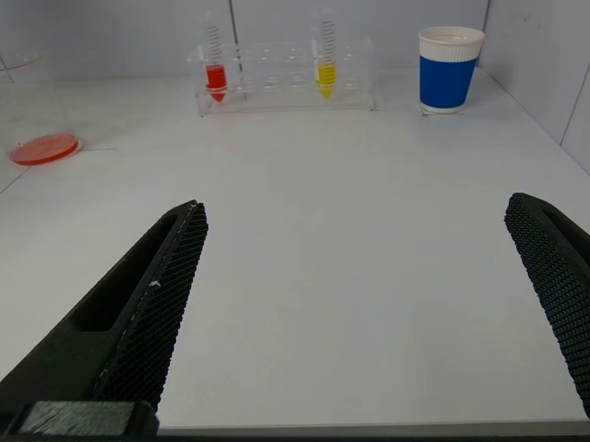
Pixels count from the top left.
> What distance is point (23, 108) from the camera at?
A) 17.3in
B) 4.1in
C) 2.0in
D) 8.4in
A
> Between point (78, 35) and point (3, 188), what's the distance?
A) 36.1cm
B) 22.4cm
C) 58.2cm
A
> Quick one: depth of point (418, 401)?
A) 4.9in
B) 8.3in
B
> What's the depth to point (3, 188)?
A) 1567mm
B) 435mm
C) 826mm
B
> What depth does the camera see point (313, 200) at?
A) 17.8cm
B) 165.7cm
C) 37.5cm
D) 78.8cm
C
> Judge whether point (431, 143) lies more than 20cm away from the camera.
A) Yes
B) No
A
